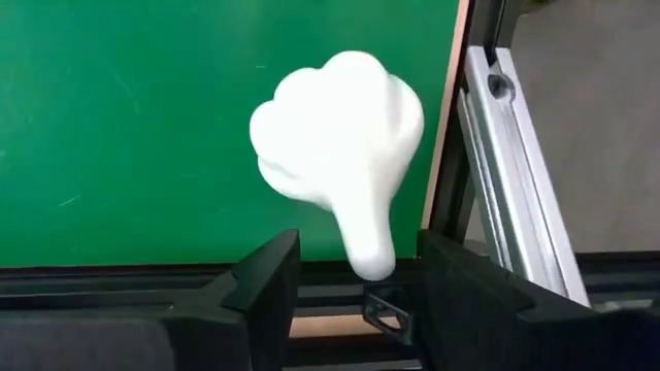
In gripper-forward terms, how far away is the white garlic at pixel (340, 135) from the tips? -> 0.014 meters more.
From the hand camera, give the white garlic's vertical offset from the gripper centerline. -> Looks like 0.034 meters up.
Give me the side offset to the white garlic, measured from the fingertips. -> Probably 0.007 meters left.
